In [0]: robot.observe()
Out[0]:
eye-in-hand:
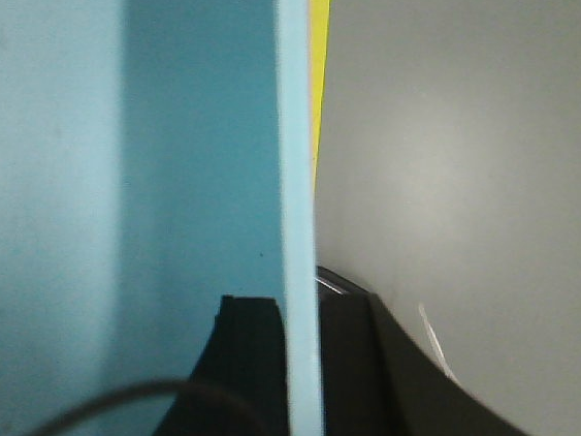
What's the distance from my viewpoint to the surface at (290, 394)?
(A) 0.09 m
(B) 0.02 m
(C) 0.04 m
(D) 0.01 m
(A) 0.09 m
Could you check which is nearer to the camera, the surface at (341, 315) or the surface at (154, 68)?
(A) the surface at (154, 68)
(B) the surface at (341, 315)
(B) the surface at (341, 315)
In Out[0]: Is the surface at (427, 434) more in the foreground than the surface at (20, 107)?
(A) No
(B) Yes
(B) Yes
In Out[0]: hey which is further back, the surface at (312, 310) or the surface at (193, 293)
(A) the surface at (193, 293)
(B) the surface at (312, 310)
(A) the surface at (193, 293)
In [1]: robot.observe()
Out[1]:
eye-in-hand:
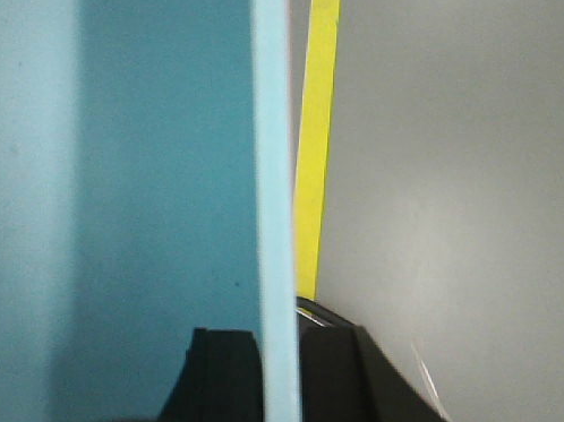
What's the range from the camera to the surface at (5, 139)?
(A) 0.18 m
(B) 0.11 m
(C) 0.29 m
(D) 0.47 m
(A) 0.18 m
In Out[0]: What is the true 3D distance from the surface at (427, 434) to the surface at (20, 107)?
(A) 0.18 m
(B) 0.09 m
(A) 0.18 m
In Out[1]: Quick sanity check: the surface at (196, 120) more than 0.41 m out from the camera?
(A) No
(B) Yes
(A) No
